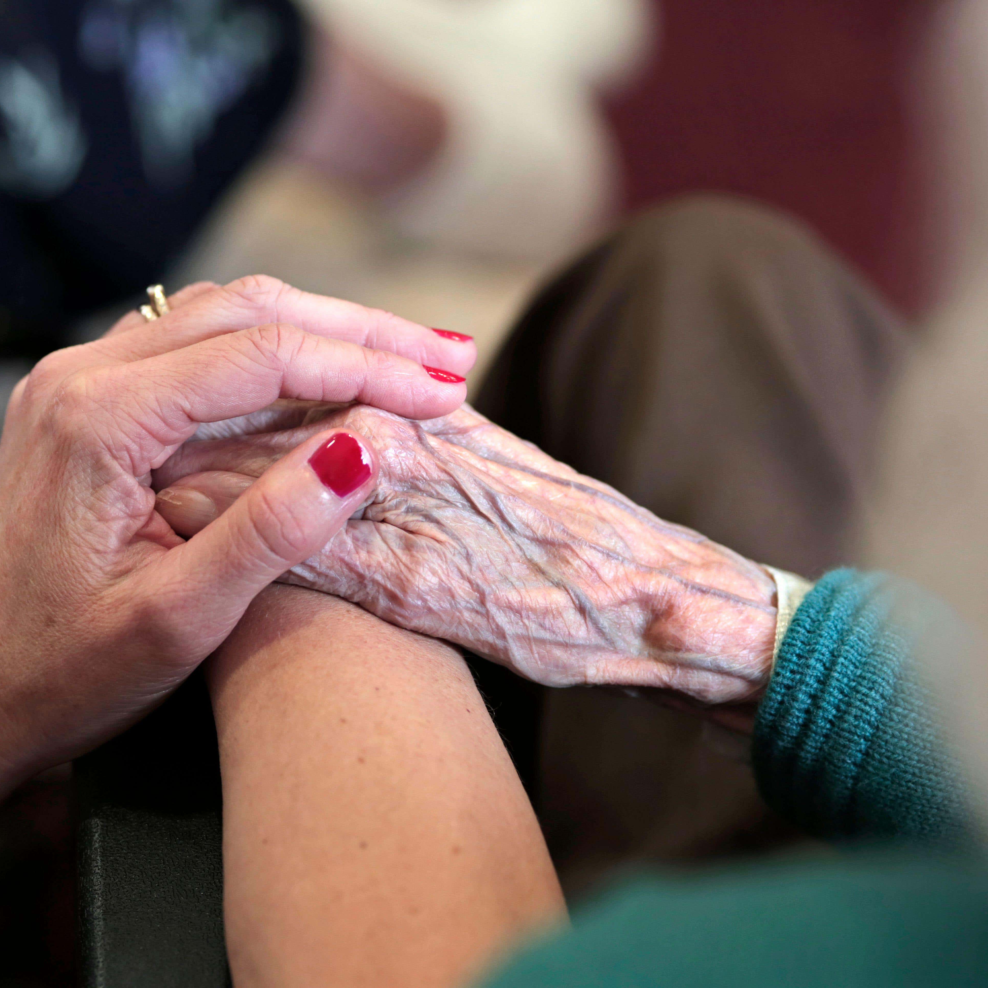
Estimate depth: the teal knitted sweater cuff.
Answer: 29.9 centimeters.
